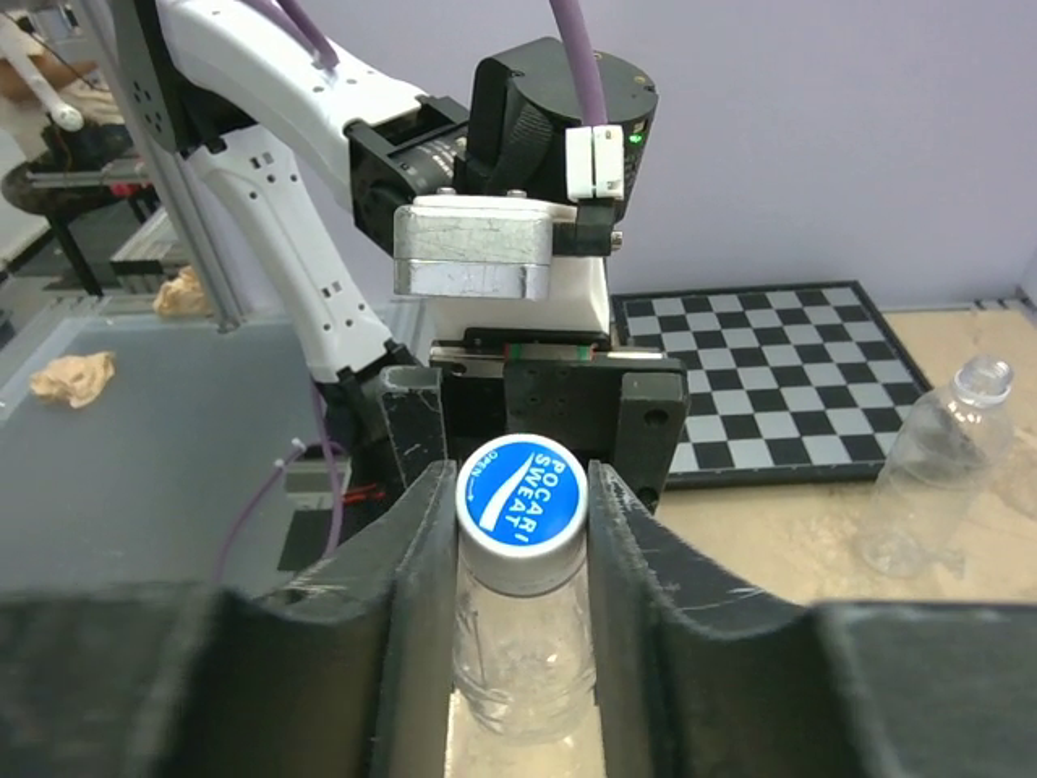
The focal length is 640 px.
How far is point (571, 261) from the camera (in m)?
0.191
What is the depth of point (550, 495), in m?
0.133
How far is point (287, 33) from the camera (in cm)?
34.9
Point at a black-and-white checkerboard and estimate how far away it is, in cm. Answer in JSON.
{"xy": [804, 384], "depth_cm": 67.1}
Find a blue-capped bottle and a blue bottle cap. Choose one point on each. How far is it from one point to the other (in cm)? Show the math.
Blue-capped bottle: pixel (530, 592), depth ≈ 14.0 cm
Blue bottle cap: pixel (524, 482), depth ≈ 13.5 cm
Offset in the image plane ≈ 2.5 cm
Depth offset = 14.0 - 13.5 = 0.5 cm
Total distance = √(offset in the image plane² + depth offset²) = √(2.5² + 0.5²) = 2.5 cm
